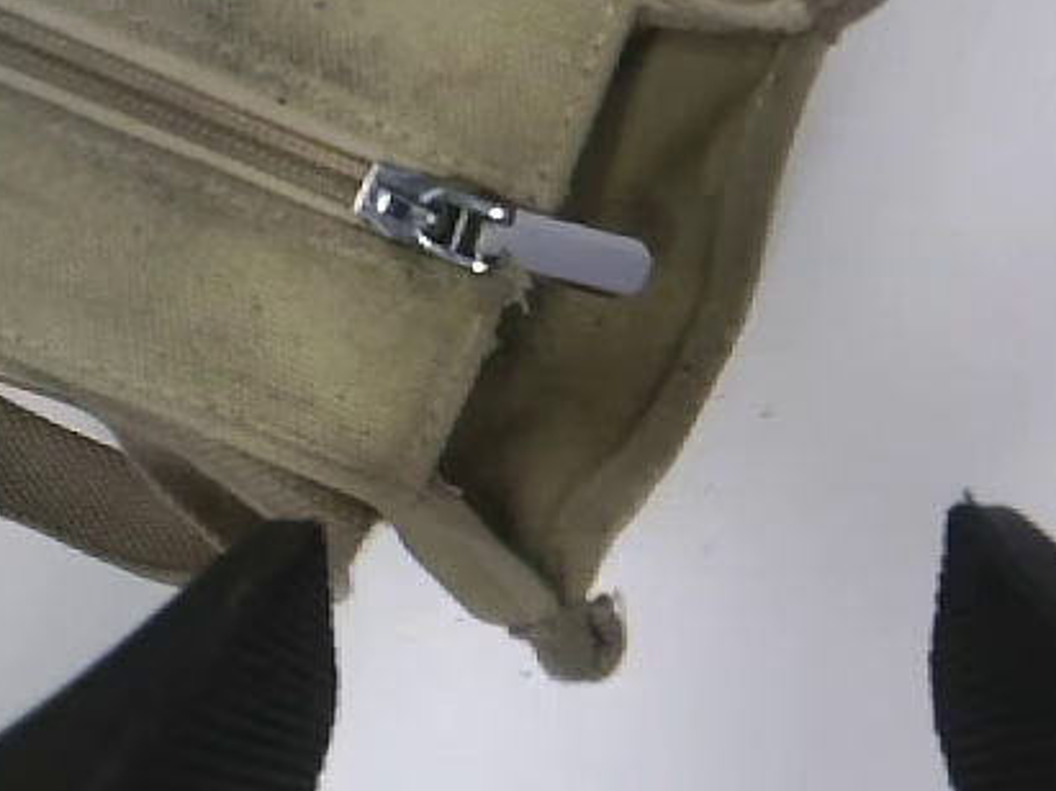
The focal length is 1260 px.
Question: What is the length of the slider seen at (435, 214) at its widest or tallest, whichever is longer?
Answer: around 4 centimetres

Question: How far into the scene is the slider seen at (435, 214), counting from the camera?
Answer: around 18 centimetres

